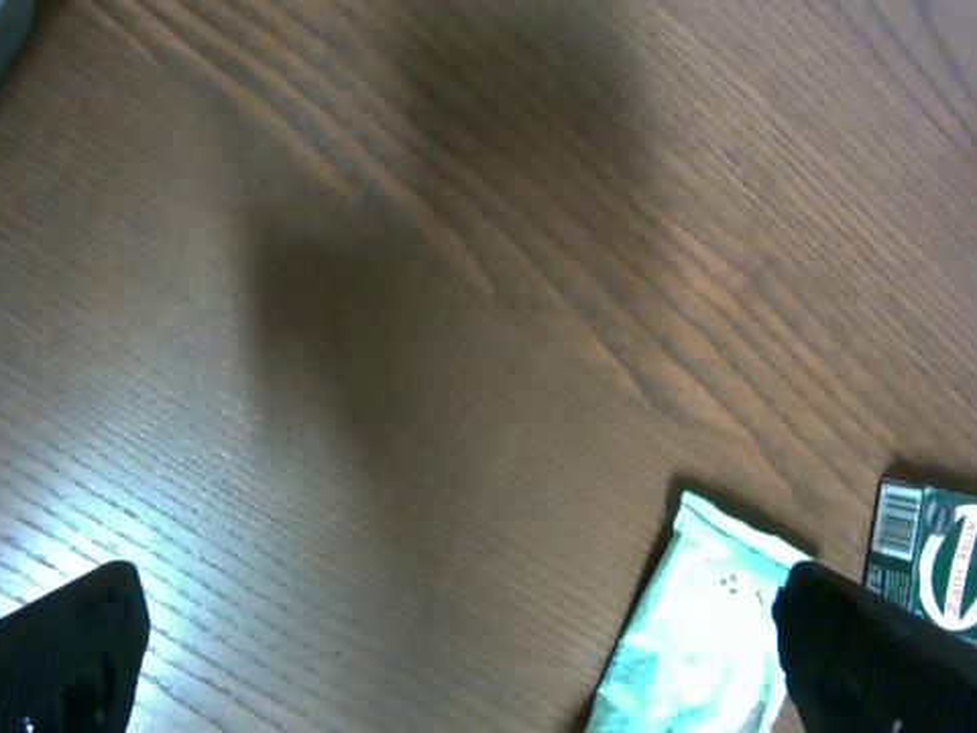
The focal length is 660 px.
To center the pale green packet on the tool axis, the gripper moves 89 mm to the right and 134 mm down.
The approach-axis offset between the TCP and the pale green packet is 96 mm.
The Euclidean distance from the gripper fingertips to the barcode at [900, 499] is 280 mm.
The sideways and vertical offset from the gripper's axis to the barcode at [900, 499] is 198 mm to the right and 108 mm down.
